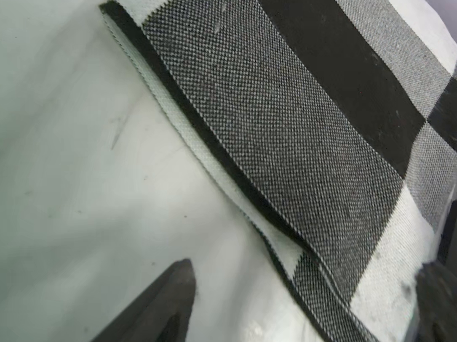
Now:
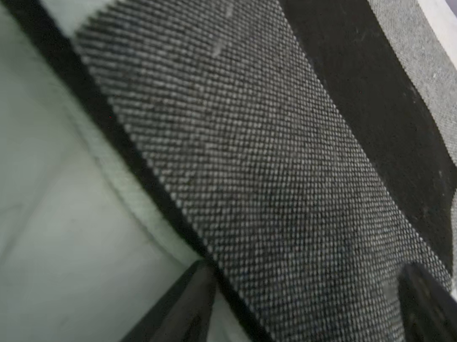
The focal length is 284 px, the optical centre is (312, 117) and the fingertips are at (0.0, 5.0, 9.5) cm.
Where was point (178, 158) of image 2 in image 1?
[199, 89]
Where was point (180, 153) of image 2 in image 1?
[200, 86]
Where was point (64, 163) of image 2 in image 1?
[138, 97]
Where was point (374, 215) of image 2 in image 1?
[337, 135]
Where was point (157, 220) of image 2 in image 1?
[188, 131]
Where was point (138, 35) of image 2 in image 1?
[173, 23]
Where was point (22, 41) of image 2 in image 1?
[116, 34]
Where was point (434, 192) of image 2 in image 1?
[389, 123]
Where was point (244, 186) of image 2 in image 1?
[240, 109]
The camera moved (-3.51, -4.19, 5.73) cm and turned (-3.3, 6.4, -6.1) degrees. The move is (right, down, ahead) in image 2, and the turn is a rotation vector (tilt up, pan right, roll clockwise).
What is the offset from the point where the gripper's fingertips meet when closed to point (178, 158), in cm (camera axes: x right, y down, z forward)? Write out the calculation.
Same point in image 1: (199, 89)
Lens distortion: small
With the camera's turn undone = (199, 89) rotated by (3.3, -6.4, 6.1) degrees = (164, 56)
Disparity in y = 56 − 158 = -102 px
Pixels from centre = 56 − 117 = -61 px
Depth = (focal length × move down − pixels from centre × move ahead) / disparity = (284 × (-4.19) − (-61) × 5.73) / (-102) = (-1189.96 − (-349.53)) / (-102) = -840.43 / (-102) = 8.2 cm
Right of the camera = (x − centre x) × depth / focal length = (178 − 312) × 8.2 / 284 = -3.9 cm
Down from the camera = (y − centre y) × depth / focal length = (158 − 117) × 8.2 / 284 = 1.2 cm
From the fingertips = (right, down, depth) − fingertips = (-3.9, 1.2, 8.2) − (0.0, 5.0, 9.5) = (-3.9, -3.8, -1.3) cm
Between the fingers? no
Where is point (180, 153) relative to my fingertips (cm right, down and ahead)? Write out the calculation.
Same point in image 1: (200, 86)
Lens distortion: small
With the camera's turn undone = (200, 86) rotated by (3.3, -6.4, 6.1) degrees = (165, 53)
Disparity in y = 53 − 153 = -100 px
Pixels from centre = 53 − 117 = -64 px
Depth = (focal length × move down − pixels from centre × move ahead) / disparity = (284 × (-4.19) − (-64) × 5.73) / (-100) = (-1189.96 − (-366.72)) / (-100) = -823.24 / (-100) = 8.2 cm
Right of the camera = (x − centre x) × depth / focal length = (180 − 312) × 8.2 / 284 = -3.8 cm
Down from the camera = (y − centre y) × depth / focal length = (153 − 117) × 8.2 / 284 = 1.0 cm
From the fingertips = (right, down, depth) − fingertips = (-3.8, 1.0, 8.2) − (0.0, 5.0, 9.5) = (-3.8, -4.0, -1.3) cm
Between the fingers? no
